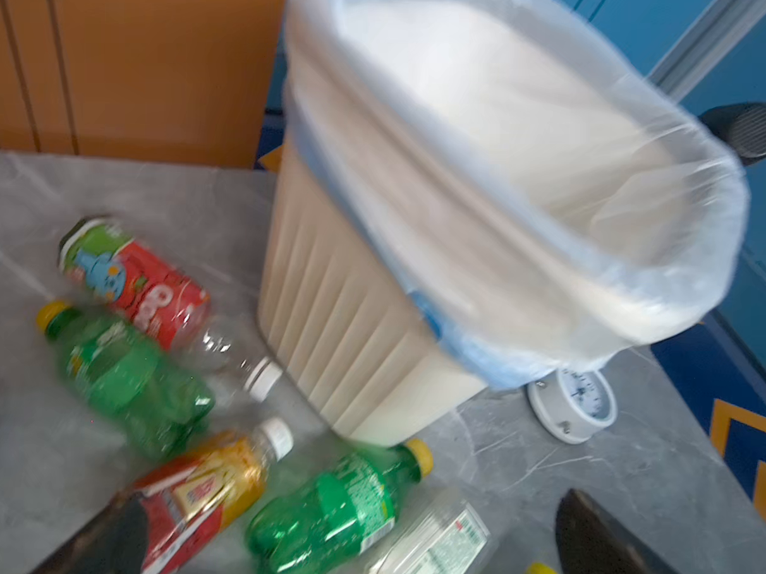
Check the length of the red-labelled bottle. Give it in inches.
Best guess, 5.1 inches.
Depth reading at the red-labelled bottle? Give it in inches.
Somewhere near 13.8 inches.
